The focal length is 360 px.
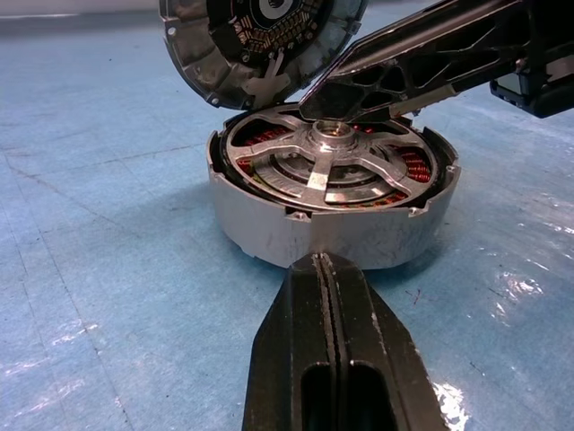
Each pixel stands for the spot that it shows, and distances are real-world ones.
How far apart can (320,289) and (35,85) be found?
0.937 ft

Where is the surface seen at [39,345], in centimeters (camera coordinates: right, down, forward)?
(-7.3, 3.7, 10.2)

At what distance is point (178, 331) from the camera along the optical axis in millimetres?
109

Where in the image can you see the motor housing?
[332, 228]

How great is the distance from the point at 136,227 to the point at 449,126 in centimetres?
20.6

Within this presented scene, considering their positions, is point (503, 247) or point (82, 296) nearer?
point (82, 296)

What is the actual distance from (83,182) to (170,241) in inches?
2.59

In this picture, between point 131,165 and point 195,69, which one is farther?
point 131,165

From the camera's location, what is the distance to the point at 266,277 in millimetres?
127

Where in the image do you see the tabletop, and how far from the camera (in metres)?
[108, 269], 0.126 metres

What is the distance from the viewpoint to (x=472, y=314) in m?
0.12

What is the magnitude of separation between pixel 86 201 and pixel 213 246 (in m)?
0.07

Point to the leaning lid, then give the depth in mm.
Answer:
[260, 40], 131 mm

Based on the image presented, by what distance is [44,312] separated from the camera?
0.11 m

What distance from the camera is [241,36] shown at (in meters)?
0.12

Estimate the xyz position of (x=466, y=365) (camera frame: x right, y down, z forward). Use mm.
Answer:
(53, 44, 104)

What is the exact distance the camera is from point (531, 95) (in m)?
0.11

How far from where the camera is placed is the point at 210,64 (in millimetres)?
122

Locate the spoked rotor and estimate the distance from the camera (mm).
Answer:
[328,166], 120 mm

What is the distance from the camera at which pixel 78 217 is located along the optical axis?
14.7 centimetres

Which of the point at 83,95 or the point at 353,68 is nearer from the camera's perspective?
the point at 353,68
